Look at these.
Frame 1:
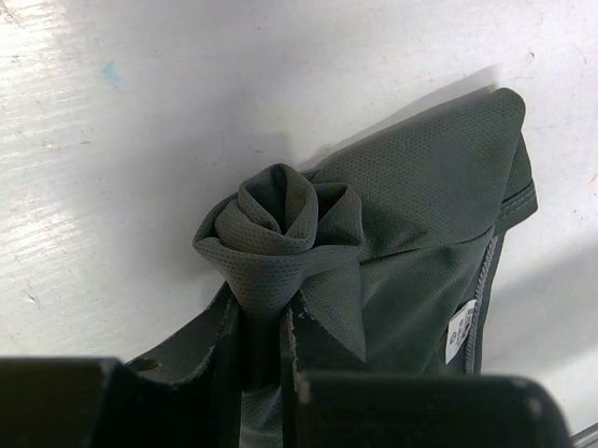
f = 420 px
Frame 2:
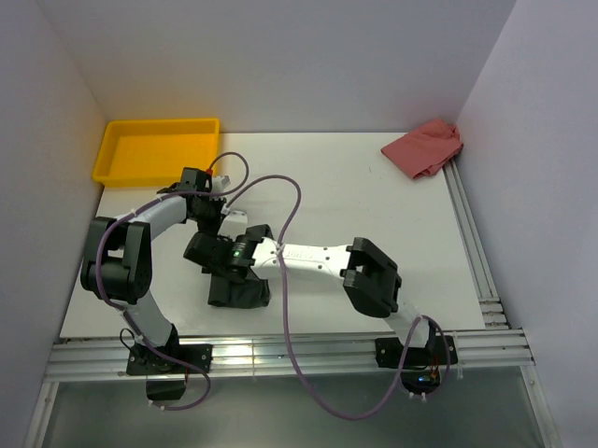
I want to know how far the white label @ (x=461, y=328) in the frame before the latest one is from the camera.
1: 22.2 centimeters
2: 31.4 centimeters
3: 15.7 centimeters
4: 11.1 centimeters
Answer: 1
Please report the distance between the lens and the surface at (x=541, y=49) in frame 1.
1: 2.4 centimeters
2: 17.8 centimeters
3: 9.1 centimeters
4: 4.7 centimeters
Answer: 2
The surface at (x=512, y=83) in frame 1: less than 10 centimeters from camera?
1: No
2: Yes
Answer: 1
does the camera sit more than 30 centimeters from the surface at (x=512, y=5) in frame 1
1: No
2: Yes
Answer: 1
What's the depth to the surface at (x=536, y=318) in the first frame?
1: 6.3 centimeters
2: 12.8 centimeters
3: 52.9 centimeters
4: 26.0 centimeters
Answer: 4
